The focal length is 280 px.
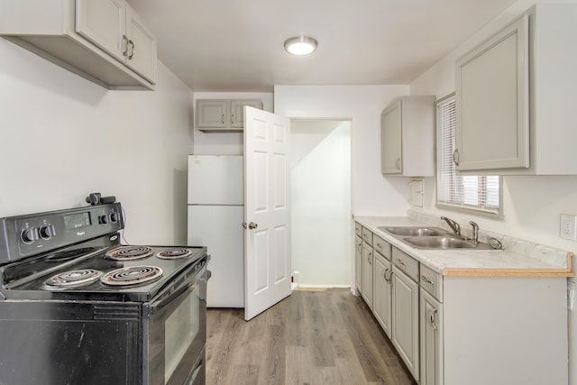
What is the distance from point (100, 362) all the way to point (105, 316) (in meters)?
0.15

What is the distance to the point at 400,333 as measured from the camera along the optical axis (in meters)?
1.97

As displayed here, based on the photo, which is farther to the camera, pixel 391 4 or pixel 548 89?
pixel 391 4

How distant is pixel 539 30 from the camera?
1.25 metres

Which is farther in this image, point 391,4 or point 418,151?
point 418,151

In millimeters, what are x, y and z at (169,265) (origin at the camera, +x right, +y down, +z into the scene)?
(-535, 327, 1276)

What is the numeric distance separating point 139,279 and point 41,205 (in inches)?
29.5

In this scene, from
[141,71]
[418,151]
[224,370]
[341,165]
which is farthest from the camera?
[341,165]

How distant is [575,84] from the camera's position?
1256 millimetres

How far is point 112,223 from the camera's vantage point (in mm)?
1681

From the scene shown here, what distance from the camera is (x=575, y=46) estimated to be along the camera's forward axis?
1.25 meters

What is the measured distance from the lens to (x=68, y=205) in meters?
1.52

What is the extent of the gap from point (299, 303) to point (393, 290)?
1.30 m

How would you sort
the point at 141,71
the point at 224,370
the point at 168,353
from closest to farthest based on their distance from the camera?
the point at 168,353
the point at 141,71
the point at 224,370

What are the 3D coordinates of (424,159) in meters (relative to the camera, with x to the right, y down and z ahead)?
(1.28, -0.32, 2.69)

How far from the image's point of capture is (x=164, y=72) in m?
2.73

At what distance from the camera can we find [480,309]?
4.70 feet

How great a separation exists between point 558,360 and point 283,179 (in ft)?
7.93

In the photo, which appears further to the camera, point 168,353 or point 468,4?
point 468,4

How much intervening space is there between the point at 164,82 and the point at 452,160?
108 inches

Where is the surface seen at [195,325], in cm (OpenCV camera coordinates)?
(-45, 64, 138)

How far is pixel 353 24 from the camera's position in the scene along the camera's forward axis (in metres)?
2.00

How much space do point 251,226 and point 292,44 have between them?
5.24 ft
